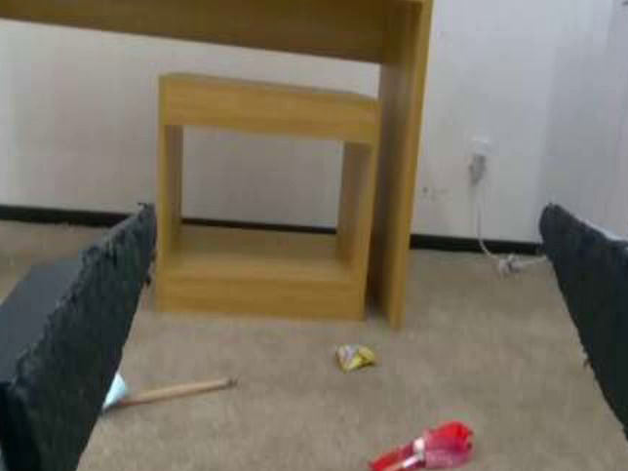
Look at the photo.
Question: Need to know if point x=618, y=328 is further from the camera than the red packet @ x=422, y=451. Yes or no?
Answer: no

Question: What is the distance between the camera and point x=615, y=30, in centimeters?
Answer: 156.4 cm

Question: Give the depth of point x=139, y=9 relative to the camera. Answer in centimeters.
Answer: 143.8 cm

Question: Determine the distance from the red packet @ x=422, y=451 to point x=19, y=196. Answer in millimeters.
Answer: 1675 mm

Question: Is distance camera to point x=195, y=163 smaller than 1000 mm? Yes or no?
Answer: no

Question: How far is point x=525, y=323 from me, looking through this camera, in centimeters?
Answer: 149.3 cm

